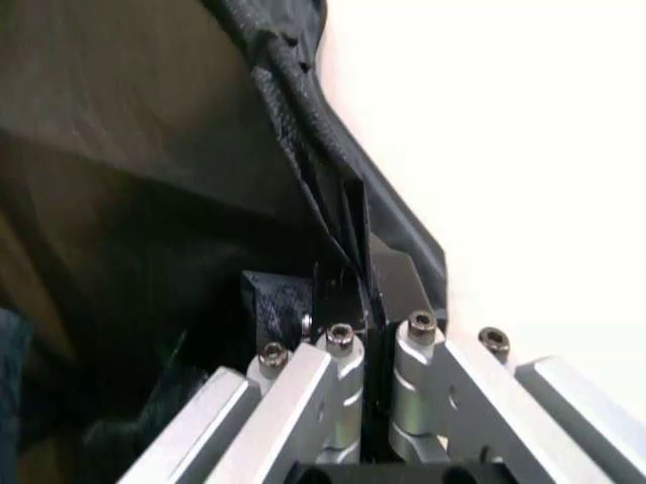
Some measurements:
| camera range to the spot at (456, 68) | 24.4 centimeters |
| Euclidean the spot at (523, 241)–the spot at (407, 84) | 13.6 centimeters |
| the spot at (472, 280) depth estimate | 27.6 centimeters |
